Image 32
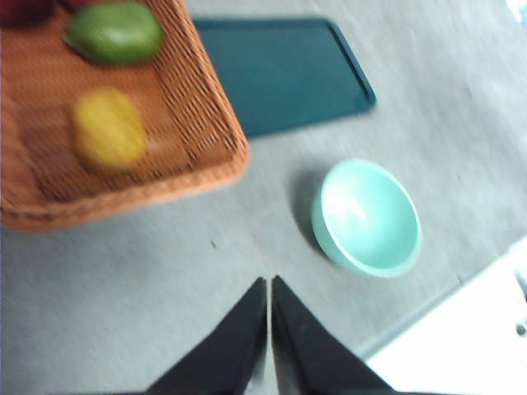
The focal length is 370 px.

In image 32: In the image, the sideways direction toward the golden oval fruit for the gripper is left.
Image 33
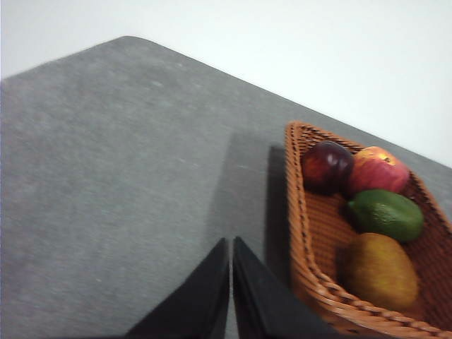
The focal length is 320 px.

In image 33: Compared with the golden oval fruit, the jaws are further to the left in the image.
